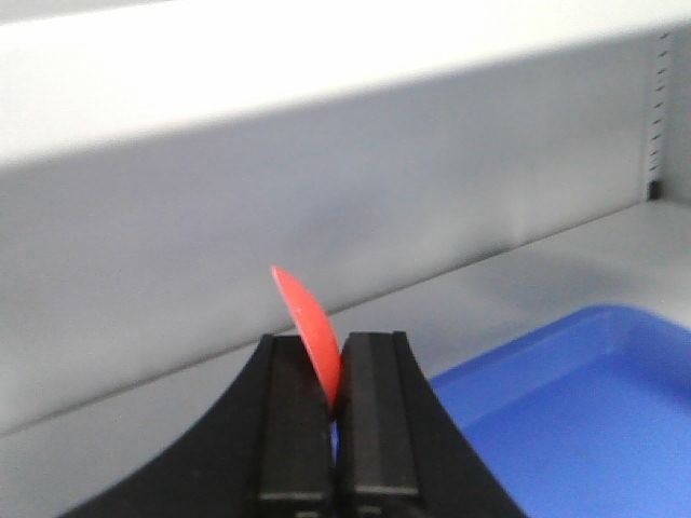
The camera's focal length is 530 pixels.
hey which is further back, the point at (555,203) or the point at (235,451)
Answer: the point at (555,203)
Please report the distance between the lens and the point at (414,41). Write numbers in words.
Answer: one hundred twenty-nine millimetres
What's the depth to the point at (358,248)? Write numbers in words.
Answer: five hundred forty-five millimetres
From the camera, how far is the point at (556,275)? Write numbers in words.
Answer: five hundred fifty-four millimetres
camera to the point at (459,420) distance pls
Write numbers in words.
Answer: three hundred seventy-six millimetres
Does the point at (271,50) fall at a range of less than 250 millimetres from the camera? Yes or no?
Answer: yes
